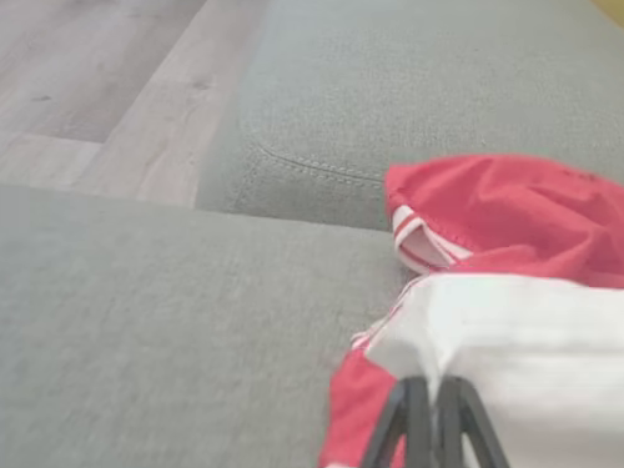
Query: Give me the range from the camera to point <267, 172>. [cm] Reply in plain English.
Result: Point <267, 172> lies at roughly 46.2 centimeters from the camera.
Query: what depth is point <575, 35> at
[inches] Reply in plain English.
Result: The distance from the camera to point <575, 35> is 29.8 inches.
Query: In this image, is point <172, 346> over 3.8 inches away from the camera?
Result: Yep.
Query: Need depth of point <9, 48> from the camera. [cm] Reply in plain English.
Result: In this image, the depth of point <9, 48> is roughly 148.5 centimeters.
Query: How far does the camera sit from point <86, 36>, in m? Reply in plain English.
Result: From the lens, point <86, 36> is about 1.600 meters away.
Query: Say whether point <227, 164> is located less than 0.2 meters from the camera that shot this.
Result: Nope.
